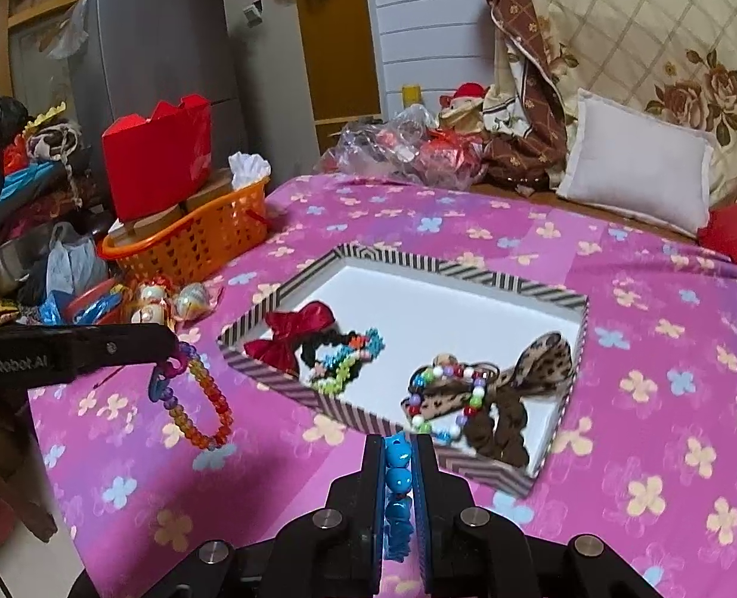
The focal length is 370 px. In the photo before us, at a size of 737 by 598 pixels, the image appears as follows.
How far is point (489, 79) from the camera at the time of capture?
0.98 meters

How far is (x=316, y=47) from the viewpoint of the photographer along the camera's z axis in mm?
1219

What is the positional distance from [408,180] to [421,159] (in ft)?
0.24

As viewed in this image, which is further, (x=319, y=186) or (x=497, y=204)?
(x=319, y=186)

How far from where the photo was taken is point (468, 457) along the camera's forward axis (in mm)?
213

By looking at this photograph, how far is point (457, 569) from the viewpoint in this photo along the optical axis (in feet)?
0.18

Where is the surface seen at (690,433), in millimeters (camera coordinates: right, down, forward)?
(282, 106, 213)

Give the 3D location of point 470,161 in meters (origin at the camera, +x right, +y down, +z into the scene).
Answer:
(0.260, -0.370, 0.896)

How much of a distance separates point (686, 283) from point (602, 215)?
14.28 inches

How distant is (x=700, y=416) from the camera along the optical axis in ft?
0.73

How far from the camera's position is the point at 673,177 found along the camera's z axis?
63.2 cm

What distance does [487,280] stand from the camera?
0.40 meters

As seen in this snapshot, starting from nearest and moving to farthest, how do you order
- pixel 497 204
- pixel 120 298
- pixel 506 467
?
1. pixel 506 467
2. pixel 120 298
3. pixel 497 204

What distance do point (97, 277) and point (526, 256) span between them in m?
1.23

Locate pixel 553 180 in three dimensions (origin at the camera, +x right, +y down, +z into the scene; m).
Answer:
(0.461, -0.318, 0.823)

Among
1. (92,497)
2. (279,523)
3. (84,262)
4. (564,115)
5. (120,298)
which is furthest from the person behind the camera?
(84,262)

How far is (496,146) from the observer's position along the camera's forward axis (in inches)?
34.19

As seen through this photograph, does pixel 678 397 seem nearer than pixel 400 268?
Yes

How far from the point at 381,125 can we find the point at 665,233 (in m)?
0.81

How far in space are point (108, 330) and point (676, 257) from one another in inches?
25.45

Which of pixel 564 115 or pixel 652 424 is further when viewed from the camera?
pixel 564 115

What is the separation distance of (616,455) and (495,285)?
22.7cm

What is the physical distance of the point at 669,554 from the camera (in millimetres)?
140
